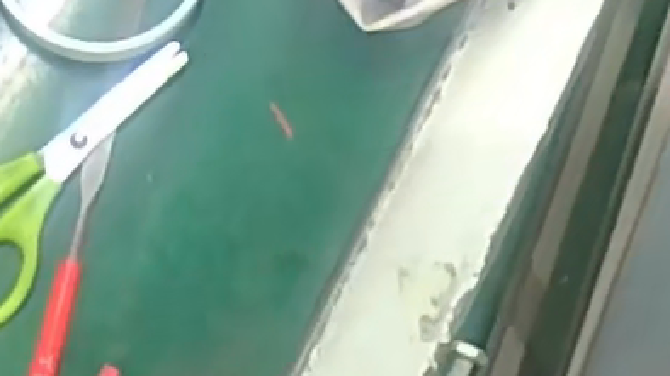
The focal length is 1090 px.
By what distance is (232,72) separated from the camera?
42.2cm

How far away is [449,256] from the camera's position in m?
0.426

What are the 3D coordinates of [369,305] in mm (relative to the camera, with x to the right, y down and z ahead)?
(12, 44, 417)

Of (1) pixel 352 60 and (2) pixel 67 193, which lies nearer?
(2) pixel 67 193

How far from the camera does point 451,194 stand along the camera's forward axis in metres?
0.429

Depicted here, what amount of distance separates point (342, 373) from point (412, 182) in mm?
77

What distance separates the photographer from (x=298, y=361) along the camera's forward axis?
41.1 centimetres

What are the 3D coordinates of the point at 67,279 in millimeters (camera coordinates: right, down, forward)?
(-98, 34, 390)

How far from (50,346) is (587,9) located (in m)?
0.248

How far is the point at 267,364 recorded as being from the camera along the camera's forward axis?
0.409 meters

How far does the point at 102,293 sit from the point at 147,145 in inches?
2.28

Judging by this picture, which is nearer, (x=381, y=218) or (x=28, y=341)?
(x=28, y=341)

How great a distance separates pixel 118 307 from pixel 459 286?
130 mm

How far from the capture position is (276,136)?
0.426 m

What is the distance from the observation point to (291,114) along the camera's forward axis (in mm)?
428

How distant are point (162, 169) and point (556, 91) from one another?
159 mm

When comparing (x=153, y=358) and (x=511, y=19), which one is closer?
(x=153, y=358)

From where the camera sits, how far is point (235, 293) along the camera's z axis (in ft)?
1.352

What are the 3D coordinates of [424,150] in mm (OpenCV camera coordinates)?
(34, -14, 429)

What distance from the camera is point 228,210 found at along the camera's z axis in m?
0.417
